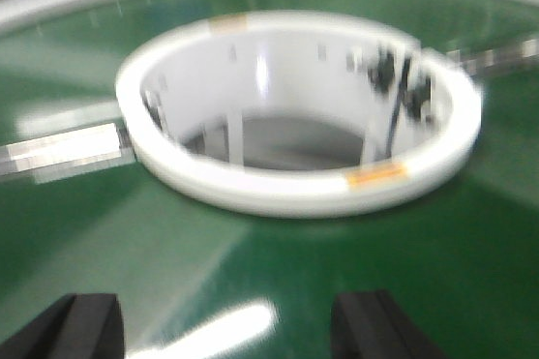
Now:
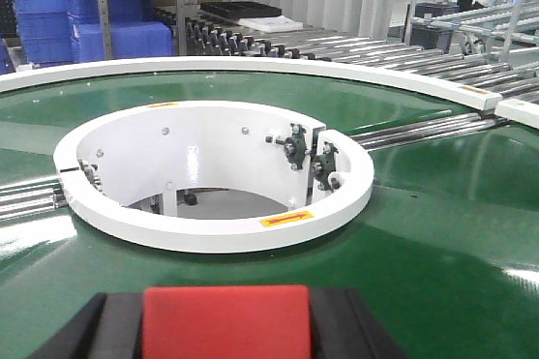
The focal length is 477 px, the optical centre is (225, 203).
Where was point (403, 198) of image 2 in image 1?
[513, 146]
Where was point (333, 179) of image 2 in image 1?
[427, 117]
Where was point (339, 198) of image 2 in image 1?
[439, 152]
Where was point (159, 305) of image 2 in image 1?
moved
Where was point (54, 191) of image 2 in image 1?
[118, 131]
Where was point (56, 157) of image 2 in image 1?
[118, 93]
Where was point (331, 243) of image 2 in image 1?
[426, 204]
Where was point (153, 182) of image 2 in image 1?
[218, 110]
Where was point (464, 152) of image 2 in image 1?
out of view
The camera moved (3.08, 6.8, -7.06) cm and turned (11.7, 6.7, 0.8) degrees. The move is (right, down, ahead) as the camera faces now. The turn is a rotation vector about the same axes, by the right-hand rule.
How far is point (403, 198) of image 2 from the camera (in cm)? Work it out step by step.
Match in image 1: (513, 146)
Lens distortion: small
Corrected for the turn = (513, 146) rotated by (-11.7, -6.7, -0.8) degrees = (440, 241)
Disparity in y = 241 - 198 = 43 px
Pixels from centre = 241 - 203 = 38 px
Depth = (focal length * move down - pixels from centre * move ahead) / disparity = (477 * 6.8 - 38 * (-7.06)) / 43 = (3243.6 - (-268.28)) / 43 = 3511.88 / 43 = 81.7 cm
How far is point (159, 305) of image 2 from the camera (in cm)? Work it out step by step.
Match in image 1: it moved, so can't triangulate
Depth by eye ≈ 10.3 cm
